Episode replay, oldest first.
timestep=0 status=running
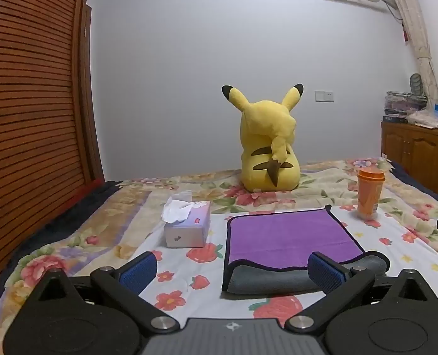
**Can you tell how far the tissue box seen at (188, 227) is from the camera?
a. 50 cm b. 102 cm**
a

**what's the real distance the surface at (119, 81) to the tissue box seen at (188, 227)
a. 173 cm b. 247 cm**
a

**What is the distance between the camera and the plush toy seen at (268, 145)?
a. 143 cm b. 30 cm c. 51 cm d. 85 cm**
d

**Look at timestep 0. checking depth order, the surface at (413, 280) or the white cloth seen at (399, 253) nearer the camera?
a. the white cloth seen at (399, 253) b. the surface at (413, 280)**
b

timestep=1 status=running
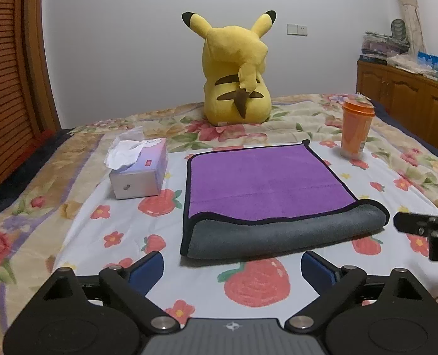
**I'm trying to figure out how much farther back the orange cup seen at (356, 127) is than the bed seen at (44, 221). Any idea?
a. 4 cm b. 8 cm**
b

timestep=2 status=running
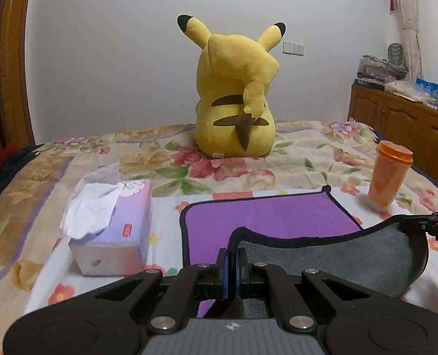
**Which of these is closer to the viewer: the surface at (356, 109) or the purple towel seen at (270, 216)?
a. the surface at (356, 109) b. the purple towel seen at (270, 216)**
b

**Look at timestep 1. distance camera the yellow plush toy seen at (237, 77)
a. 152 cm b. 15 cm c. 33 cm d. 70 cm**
d

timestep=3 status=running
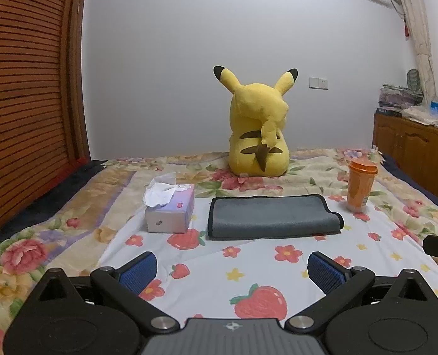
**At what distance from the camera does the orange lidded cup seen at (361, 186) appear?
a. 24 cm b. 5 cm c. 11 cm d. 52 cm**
d

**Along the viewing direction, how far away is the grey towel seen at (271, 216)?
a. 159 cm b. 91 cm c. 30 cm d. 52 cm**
d

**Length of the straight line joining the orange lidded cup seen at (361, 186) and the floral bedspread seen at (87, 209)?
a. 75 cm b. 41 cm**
a

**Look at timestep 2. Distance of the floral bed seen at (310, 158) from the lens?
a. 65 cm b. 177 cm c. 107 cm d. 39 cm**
a

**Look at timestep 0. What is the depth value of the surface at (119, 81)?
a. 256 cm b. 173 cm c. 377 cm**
b

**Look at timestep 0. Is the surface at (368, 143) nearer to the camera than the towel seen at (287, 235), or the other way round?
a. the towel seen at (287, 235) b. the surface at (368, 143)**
a

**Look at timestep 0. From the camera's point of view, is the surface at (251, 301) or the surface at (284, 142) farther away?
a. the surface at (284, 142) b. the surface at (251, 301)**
a

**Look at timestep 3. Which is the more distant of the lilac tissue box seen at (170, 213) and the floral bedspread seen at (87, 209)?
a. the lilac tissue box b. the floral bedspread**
b

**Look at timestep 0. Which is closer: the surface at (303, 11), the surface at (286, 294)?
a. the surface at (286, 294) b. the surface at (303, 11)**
a

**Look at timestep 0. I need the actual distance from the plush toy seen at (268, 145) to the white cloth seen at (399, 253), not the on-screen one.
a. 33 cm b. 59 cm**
b

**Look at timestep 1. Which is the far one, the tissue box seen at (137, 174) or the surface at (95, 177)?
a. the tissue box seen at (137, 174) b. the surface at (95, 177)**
b

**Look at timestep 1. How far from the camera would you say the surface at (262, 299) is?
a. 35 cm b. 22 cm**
b

